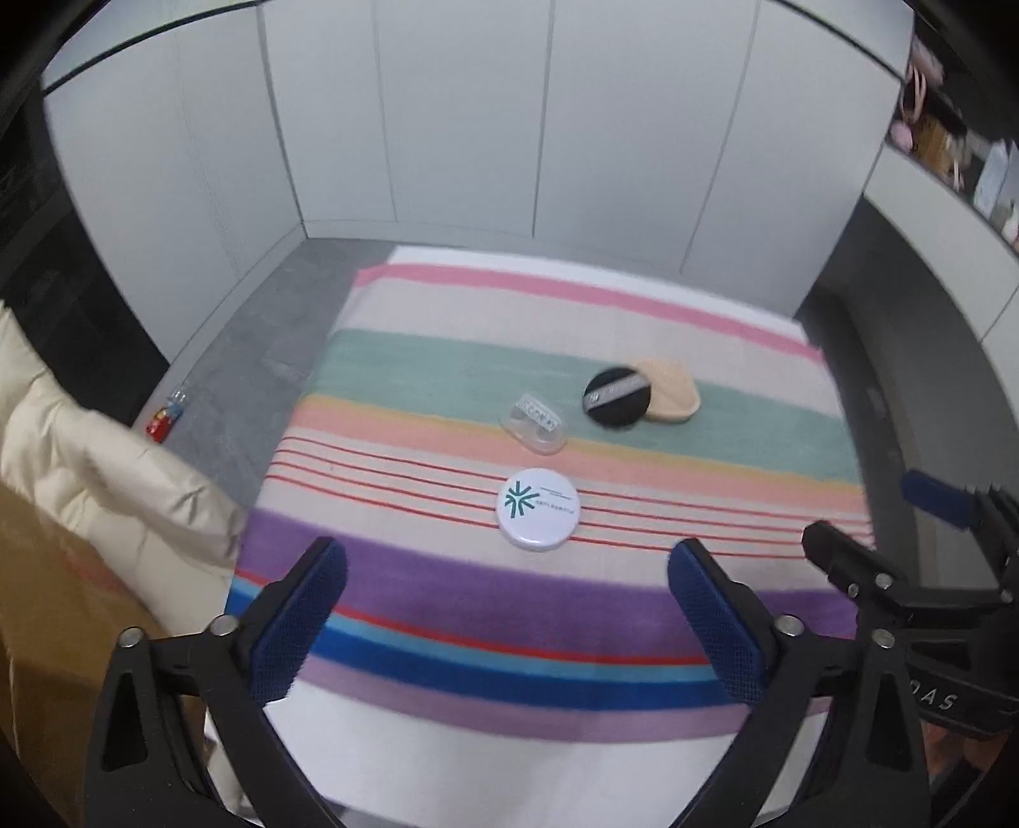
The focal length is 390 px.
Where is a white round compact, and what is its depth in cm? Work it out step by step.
Position in the image: (539, 507)
Opposite edges: (496, 501), (580, 517)
Span in the image = √((580 - 496)² + (517 - 501)²) = 86 px
Real span ≈ 5.6 cm
Depth = focal length × real span / span in the image = 390 × 5.6 / 86 = 25.4 cm
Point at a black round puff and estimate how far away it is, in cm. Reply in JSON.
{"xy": [616, 395], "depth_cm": 29.8}
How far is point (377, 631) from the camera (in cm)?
21.9
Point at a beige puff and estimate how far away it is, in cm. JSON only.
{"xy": [673, 391], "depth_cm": 30.8}
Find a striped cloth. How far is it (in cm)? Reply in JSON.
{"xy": [445, 592], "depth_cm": 23.6}
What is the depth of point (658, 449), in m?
0.298
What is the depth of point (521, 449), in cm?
29.4
